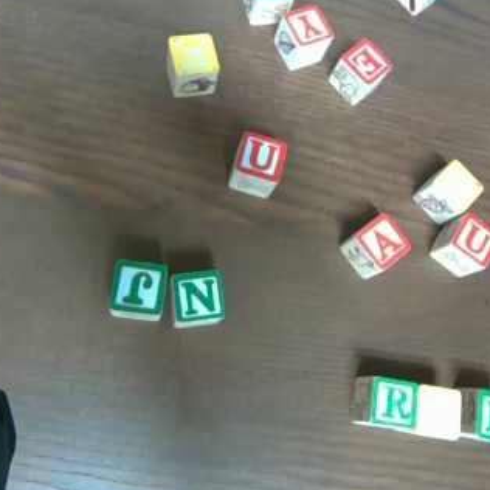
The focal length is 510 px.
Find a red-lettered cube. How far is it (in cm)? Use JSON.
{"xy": [379, 245], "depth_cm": 33.1}
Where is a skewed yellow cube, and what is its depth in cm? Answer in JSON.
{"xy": [193, 59], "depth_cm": 34.1}
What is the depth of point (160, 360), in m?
0.314
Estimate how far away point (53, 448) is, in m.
0.288
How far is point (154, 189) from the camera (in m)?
0.342
